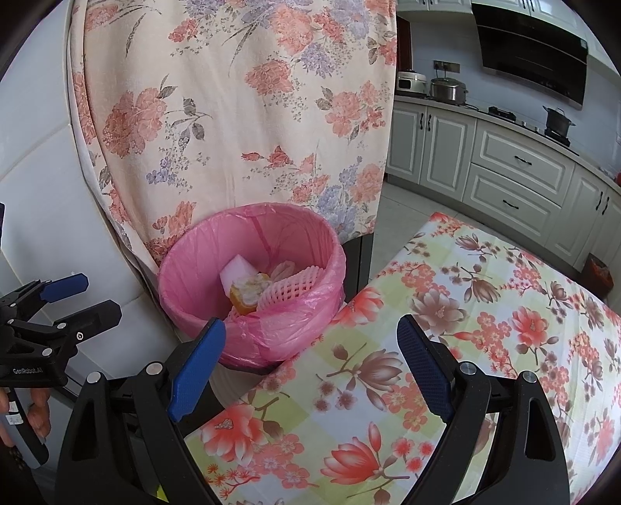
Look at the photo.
The distance between the lens and the surface at [230, 100] is 31 cm.
The depth of the surface at [127, 207] is 28 cm.
From the viewpoint of this photo, the surface at [453, 139] is 129 cm away.
The surface at [406, 74] lies at roughly 140 cm from the camera.
